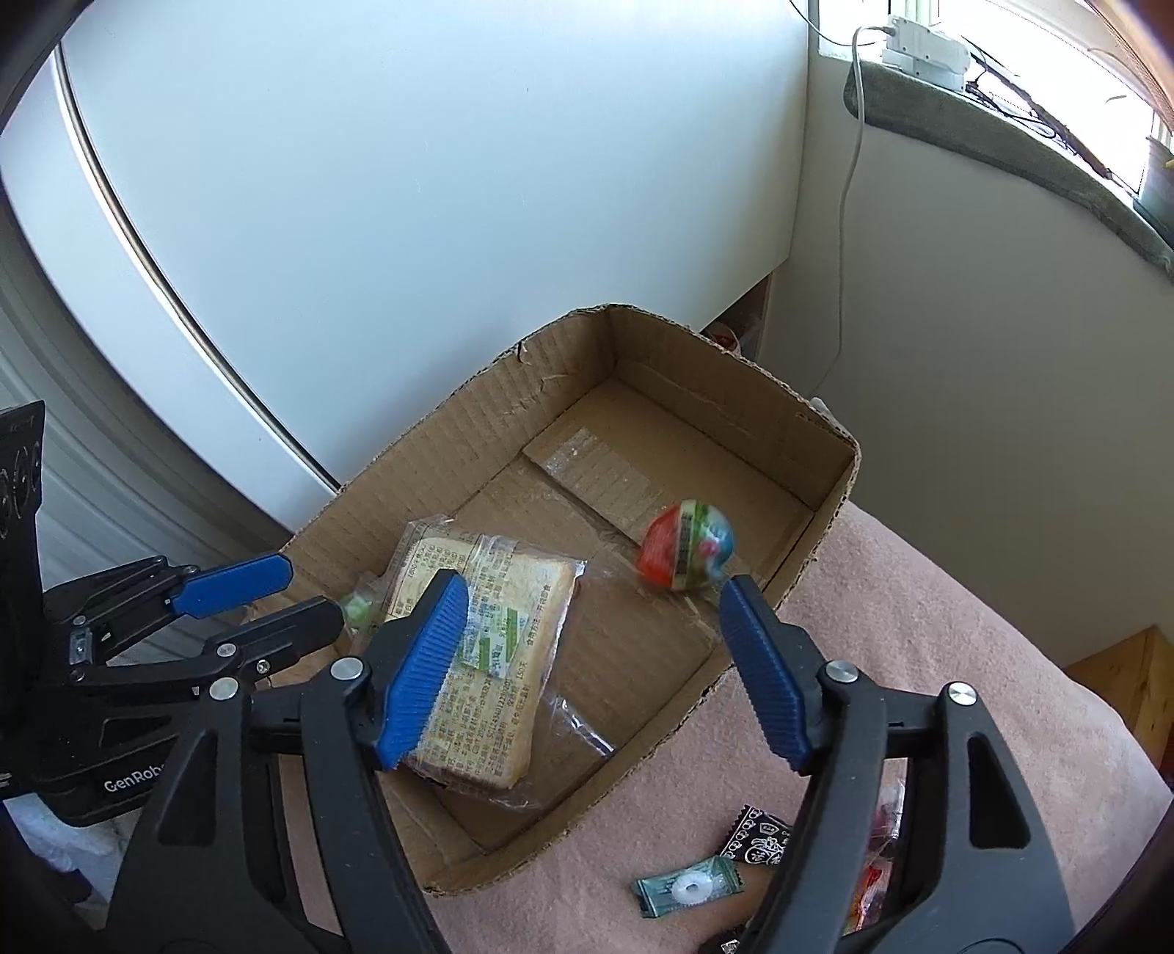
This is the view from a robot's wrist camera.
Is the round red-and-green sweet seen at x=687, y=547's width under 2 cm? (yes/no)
No
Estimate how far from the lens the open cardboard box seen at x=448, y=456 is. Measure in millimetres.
Approx. 228 mm
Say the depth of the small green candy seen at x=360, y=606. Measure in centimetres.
Approx. 21.0 cm
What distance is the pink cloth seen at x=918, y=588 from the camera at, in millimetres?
Approx. 187 mm
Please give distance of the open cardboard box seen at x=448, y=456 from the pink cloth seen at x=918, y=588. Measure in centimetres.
Approx. 26.1 cm
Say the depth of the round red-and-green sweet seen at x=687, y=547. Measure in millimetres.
Approx. 191 mm
